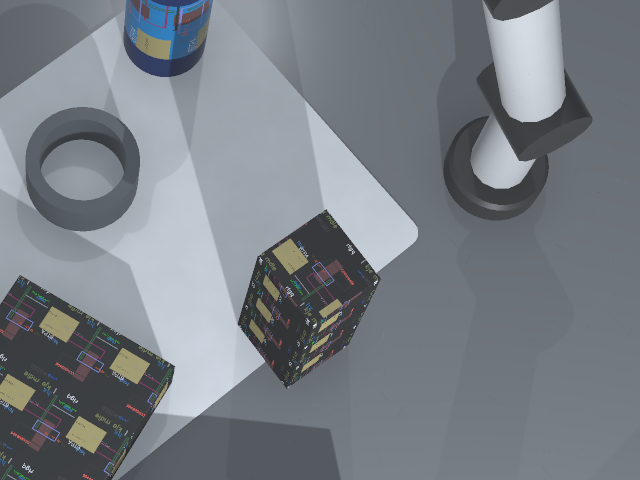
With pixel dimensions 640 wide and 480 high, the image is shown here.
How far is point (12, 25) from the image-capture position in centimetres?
187.5

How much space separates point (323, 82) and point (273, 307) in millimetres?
301

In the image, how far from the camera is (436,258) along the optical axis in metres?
1.85

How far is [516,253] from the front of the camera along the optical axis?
1.86 m

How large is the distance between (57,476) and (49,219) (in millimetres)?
249

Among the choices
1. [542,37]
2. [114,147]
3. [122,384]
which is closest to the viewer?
[542,37]

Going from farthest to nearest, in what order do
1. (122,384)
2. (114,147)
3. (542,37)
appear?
(114,147) > (122,384) > (542,37)

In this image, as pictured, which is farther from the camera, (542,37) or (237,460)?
(237,460)

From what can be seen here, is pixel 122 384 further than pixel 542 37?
Yes

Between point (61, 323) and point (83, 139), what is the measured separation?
0.653 feet

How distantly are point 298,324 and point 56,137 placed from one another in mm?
321

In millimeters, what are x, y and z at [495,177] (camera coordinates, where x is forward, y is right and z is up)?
(1822, 157, 56)

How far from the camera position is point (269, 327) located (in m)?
1.72

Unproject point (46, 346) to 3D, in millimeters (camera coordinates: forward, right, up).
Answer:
(1720, -230, -90)

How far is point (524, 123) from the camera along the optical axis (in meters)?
1.69

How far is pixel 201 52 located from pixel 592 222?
1.287ft

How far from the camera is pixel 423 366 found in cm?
181.7

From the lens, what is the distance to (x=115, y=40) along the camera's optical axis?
1880 millimetres

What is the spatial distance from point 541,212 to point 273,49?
0.29 metres

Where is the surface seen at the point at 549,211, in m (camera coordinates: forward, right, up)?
(1.881, 0.211, 0.026)

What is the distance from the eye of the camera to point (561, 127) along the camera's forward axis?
168.4cm

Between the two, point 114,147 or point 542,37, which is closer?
point 542,37

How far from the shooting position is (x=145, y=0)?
1.74 meters
